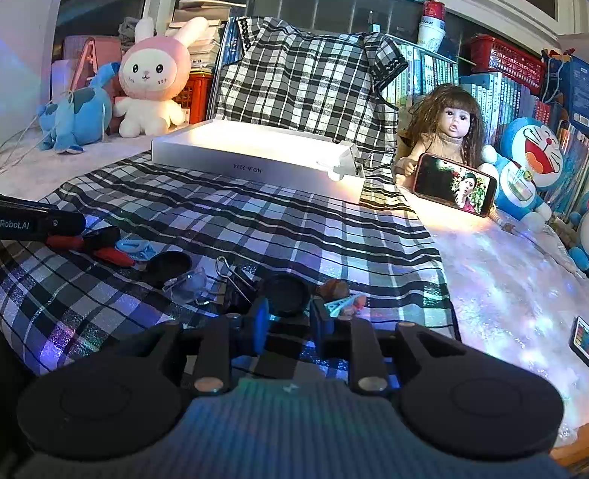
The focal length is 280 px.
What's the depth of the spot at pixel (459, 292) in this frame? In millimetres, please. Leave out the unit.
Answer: 226
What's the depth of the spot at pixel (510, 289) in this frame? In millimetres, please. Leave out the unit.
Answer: 240
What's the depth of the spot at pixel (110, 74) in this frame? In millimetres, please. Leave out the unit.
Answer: 437
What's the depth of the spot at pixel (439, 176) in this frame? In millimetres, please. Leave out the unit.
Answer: 436
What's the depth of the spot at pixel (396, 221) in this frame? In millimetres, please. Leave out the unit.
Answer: 326
